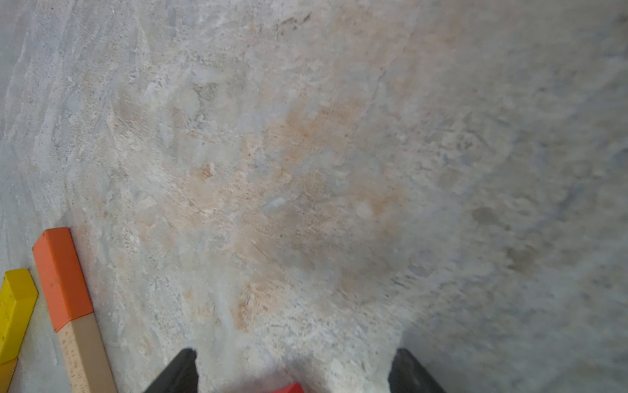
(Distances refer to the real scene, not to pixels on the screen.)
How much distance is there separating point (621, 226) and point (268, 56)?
117mm

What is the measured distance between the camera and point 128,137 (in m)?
0.165

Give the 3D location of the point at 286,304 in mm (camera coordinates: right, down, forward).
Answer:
(-12, 41, 120)

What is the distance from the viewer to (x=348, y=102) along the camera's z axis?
104 mm

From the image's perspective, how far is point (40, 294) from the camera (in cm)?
23.1

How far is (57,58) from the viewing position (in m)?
0.198

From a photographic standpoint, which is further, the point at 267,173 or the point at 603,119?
the point at 267,173

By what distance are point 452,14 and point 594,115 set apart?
0.141 ft

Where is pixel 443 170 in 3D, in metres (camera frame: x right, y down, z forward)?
(0.038, -0.007, 0.091)

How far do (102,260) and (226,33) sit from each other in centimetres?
15.4

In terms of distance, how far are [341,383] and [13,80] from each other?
335 mm

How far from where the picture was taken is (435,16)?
0.090 metres

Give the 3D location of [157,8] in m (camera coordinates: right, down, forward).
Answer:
(-0.080, -0.090, 0.147)

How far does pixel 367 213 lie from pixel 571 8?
0.071 m

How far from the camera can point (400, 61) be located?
9.5 centimetres

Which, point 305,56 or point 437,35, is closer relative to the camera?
point 437,35

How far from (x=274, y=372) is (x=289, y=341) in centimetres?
1.6

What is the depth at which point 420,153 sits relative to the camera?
0.309ft

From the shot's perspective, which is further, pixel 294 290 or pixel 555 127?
pixel 294 290

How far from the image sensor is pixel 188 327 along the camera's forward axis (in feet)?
0.486

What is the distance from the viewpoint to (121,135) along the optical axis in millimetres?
167
